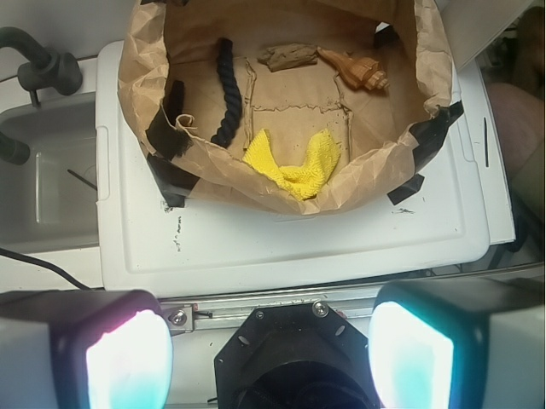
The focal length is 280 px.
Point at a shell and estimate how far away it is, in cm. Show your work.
Pixel: (359, 72)
Opposite edges: (349, 86), (354, 59)
Size in the image = √((354 − 349)² + (86 − 59)²) = 27 px
Physical size ≈ 2.7 cm
Distance from the camera = focal length × physical size ÷ size in the image = 280 × 2.7 ÷ 27 = 28.0 cm
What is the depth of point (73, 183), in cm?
35.4
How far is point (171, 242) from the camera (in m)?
0.295
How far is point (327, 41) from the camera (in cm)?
30.3
